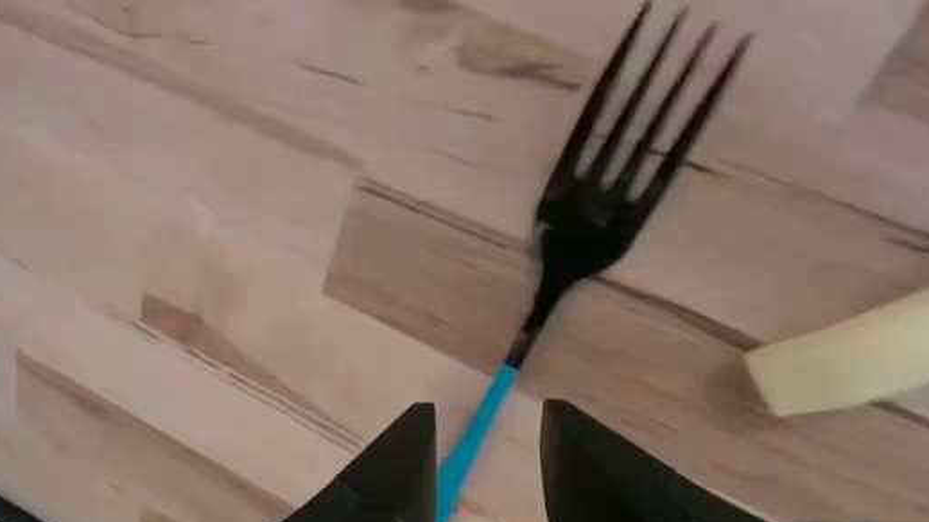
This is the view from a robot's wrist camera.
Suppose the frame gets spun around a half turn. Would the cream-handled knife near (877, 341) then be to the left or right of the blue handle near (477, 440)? Left.
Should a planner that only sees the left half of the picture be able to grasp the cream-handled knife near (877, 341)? No.
